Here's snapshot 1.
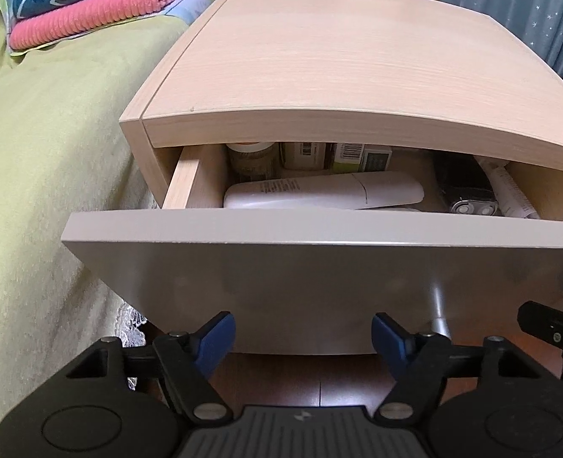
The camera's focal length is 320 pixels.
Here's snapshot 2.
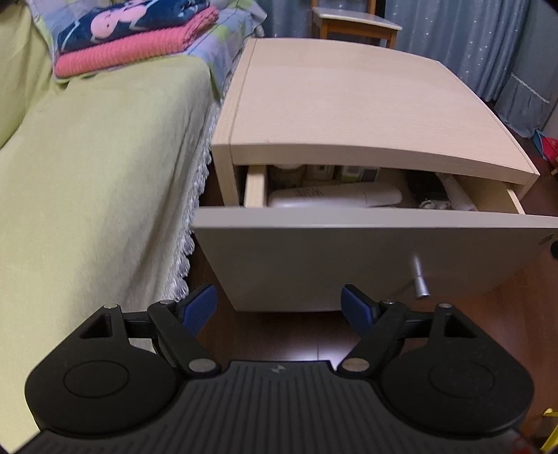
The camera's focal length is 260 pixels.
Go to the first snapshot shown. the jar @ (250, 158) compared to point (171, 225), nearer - Point (171, 225).
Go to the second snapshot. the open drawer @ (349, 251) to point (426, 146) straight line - 12.4 cm.
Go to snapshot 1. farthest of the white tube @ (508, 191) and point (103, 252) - The white tube @ (508, 191).
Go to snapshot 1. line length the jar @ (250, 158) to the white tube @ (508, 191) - 24.1 cm.
